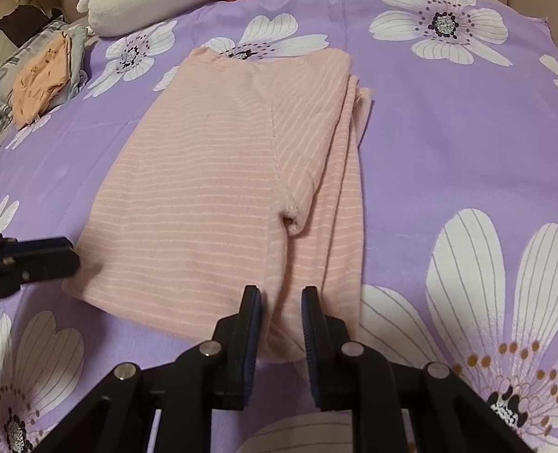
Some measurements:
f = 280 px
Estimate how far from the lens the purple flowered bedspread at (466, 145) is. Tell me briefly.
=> The purple flowered bedspread at (466, 145) appears at a camera distance of 18.0 centimetres.
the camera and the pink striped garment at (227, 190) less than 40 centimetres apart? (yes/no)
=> Yes.
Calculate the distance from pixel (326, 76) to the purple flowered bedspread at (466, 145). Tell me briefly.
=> A string stretched from pixel (326, 76) to the purple flowered bedspread at (466, 145) would measure 12.2 centimetres.
